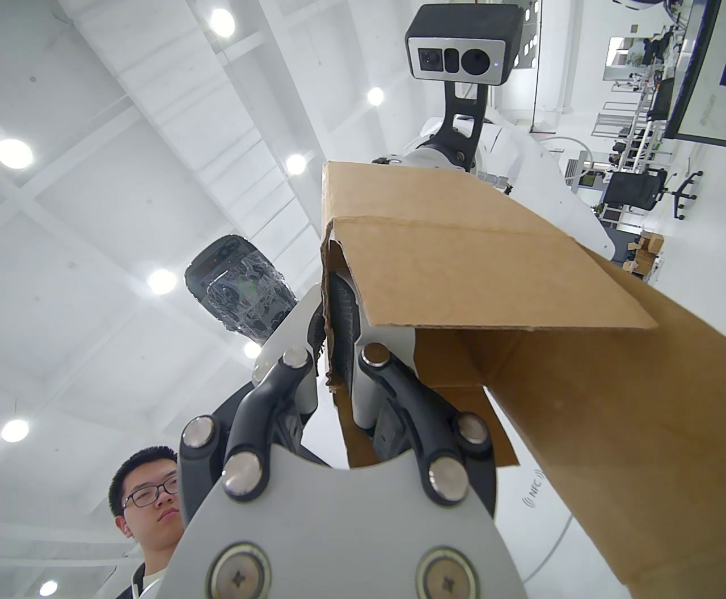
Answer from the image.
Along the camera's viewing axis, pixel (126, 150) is 2.40 m out.
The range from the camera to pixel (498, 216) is 0.11 m.
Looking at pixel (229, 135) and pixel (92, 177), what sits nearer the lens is pixel (92, 177).
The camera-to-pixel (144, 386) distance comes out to 2.96 m.
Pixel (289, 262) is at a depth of 3.80 m.
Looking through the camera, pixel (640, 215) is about 3.24 m away.
